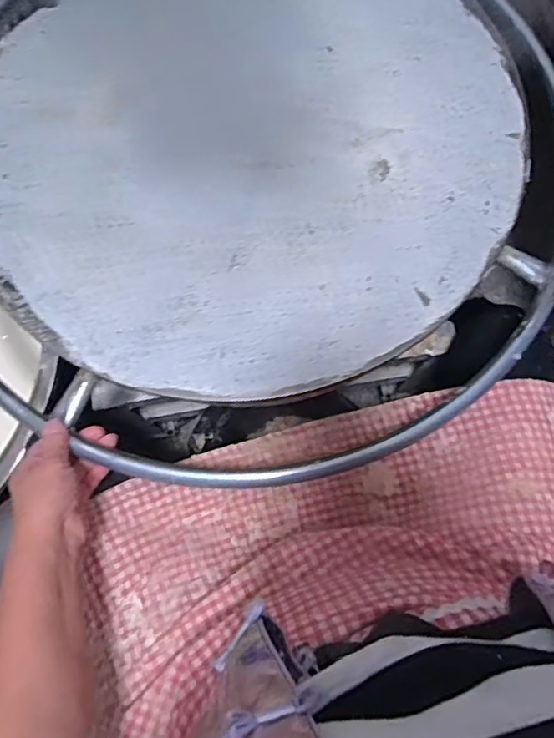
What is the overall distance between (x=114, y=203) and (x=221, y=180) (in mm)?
107

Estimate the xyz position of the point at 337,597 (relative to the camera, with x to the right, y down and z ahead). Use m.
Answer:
(0.044, 0.165, 0.452)

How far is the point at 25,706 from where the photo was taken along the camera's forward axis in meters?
0.385

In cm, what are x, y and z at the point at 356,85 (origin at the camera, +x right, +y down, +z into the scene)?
(8.3, -29.7, 56.9)

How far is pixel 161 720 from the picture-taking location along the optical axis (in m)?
0.484

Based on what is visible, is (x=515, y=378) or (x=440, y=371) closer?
(x=515, y=378)

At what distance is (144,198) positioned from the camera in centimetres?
54.3

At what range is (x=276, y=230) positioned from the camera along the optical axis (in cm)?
53.5

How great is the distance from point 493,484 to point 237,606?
0.259 meters

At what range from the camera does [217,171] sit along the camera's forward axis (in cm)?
54.5

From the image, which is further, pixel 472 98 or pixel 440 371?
pixel 440 371

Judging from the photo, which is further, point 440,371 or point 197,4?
point 440,371

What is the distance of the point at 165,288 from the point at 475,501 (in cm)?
35.2

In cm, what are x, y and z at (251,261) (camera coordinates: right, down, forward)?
(-2.4, -10.2, 52.8)

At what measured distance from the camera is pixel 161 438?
0.983m

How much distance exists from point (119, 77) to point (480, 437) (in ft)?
1.710

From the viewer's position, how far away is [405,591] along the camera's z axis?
430mm

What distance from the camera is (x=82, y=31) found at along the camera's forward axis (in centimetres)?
57.6

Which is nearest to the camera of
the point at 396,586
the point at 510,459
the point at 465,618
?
the point at 465,618

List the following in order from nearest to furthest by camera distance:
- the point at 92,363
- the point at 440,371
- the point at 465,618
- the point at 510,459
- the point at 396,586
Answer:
1. the point at 465,618
2. the point at 396,586
3. the point at 92,363
4. the point at 510,459
5. the point at 440,371

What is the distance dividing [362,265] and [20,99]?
1.292 ft

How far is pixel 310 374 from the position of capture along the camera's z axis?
0.508m

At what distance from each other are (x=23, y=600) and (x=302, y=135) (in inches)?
18.18
